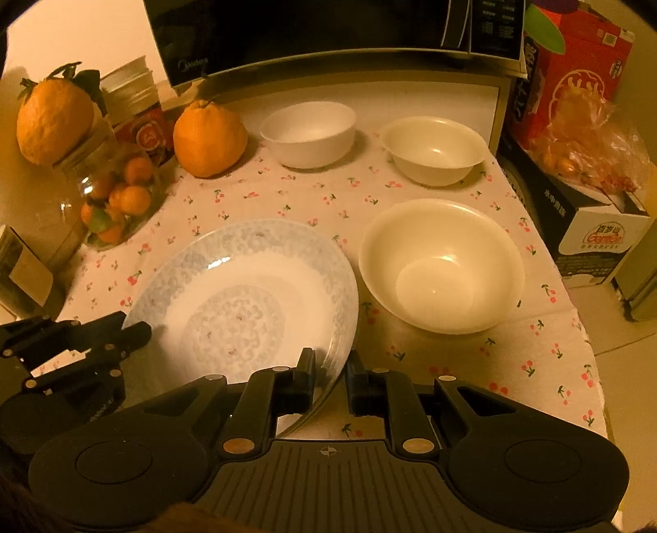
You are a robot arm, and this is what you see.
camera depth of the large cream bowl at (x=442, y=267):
234mm.
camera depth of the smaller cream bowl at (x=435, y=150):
320mm.
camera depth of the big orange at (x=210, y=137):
300mm.
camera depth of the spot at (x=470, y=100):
353mm.
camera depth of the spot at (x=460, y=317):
206mm.
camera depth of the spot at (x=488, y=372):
180mm.
